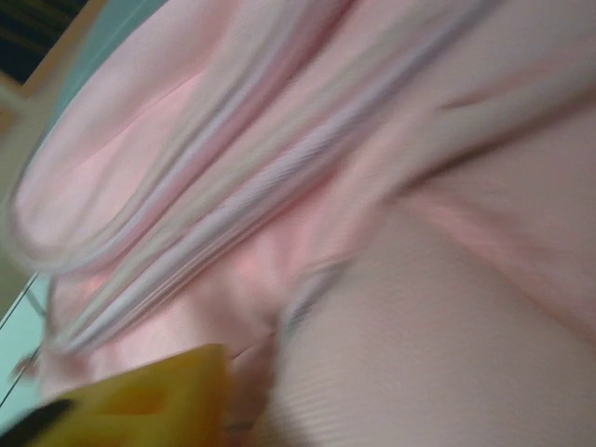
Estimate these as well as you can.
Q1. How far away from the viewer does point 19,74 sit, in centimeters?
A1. The depth is 43.0 cm.

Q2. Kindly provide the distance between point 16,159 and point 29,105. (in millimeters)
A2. Around 68 mm, point to point.

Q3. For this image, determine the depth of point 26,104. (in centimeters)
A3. About 44.2 cm from the camera.

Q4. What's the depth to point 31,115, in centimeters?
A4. Depth: 44.8 cm.

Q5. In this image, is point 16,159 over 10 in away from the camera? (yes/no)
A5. Yes.

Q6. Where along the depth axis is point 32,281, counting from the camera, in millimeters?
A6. 446 mm from the camera.

